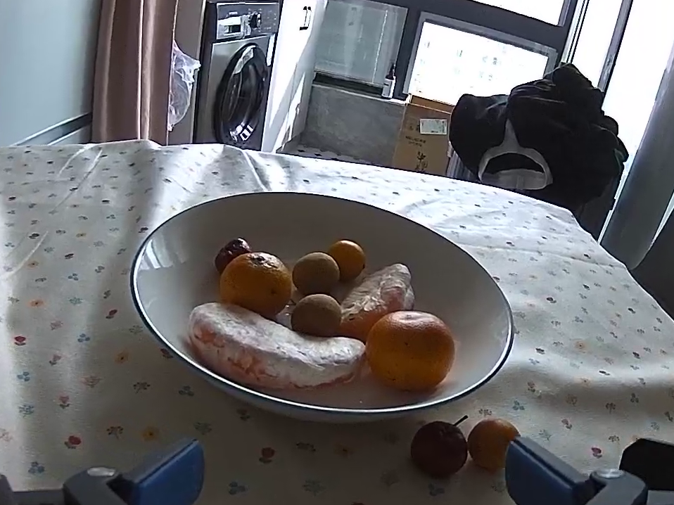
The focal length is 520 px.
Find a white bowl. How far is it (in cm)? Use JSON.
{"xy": [173, 267], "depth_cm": 27.8}
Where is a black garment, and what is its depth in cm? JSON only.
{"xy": [556, 114], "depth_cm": 110.4}
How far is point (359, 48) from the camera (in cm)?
263.0
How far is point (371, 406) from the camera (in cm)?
24.2
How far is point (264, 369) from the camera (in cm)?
23.0
